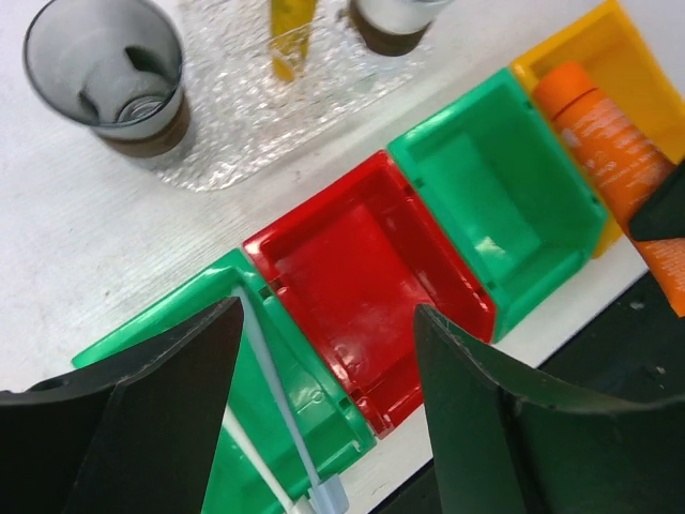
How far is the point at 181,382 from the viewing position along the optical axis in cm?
9.7

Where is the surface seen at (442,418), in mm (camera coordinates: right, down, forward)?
(26, 40, 108)

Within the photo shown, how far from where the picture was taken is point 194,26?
1.164 feet

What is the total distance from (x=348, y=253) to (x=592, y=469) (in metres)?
0.313

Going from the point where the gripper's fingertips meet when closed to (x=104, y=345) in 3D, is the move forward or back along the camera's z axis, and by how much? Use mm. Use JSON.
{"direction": "forward", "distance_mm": 96}

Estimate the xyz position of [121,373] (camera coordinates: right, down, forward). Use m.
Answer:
(-0.043, 0.022, 0.081)

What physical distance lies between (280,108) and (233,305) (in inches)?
10.41

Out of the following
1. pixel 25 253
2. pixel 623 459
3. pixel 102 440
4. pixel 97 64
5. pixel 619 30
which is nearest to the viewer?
pixel 623 459

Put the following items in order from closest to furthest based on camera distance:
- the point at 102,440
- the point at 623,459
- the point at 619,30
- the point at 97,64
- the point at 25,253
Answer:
the point at 623,459
the point at 102,440
the point at 97,64
the point at 25,253
the point at 619,30

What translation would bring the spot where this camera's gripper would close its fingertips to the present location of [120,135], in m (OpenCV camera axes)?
(-0.125, -0.092, 0.097)

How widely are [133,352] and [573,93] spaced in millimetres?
247

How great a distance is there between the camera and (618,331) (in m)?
0.406

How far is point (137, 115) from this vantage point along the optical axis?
32.7 cm

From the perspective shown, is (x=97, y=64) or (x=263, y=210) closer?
(x=97, y=64)

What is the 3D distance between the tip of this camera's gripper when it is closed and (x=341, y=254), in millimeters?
211

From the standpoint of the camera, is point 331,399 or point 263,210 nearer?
point 331,399

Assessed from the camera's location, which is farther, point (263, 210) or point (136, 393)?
point (263, 210)

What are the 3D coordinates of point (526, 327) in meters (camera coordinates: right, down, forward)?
(0.172, 0.061, 0.388)

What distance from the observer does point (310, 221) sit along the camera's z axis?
303mm

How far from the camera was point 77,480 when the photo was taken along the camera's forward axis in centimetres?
6.3

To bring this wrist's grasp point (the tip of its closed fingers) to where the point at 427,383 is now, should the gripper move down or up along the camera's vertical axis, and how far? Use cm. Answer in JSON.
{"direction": "down", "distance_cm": 1.9}

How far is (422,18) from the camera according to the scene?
0.299 metres

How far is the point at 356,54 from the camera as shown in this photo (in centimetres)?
37.9

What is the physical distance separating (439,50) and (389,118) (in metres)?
0.087

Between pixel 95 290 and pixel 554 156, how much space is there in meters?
0.369

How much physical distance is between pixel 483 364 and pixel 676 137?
38.8 cm

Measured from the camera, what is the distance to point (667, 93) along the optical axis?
342 millimetres
